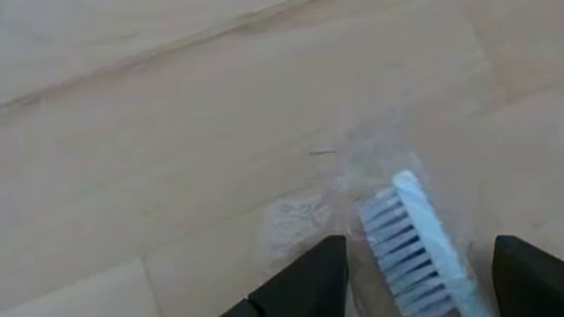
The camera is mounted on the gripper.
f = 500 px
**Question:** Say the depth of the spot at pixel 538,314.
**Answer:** Approximately 0.076 meters.

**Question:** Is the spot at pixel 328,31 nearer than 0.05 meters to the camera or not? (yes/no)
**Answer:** No.

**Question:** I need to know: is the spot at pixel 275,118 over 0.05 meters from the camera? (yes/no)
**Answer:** Yes.

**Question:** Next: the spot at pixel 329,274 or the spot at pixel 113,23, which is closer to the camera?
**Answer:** The spot at pixel 329,274.

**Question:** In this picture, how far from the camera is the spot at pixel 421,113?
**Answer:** Approximately 0.114 meters.

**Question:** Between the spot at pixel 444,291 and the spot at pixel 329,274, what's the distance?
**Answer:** Approximately 0.033 meters.

